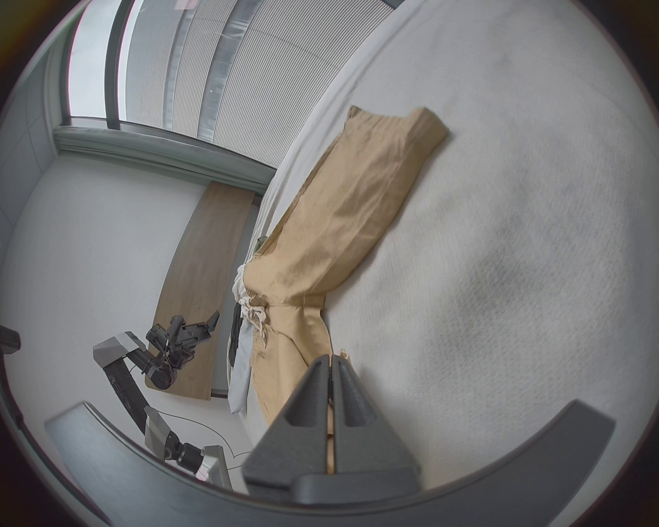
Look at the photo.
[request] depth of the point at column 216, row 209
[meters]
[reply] Roughly 1.139 meters.
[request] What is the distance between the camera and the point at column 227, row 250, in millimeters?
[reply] 1082 millimeters, roughly.
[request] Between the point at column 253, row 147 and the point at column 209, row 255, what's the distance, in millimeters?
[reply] Roughly 836 millimeters in a straight line.
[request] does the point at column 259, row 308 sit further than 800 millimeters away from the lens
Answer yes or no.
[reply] no
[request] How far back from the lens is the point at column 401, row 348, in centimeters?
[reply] Its depth is about 9.6 centimeters.
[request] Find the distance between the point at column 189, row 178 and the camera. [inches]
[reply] The camera is 43.3 inches from the point at column 189, row 178.
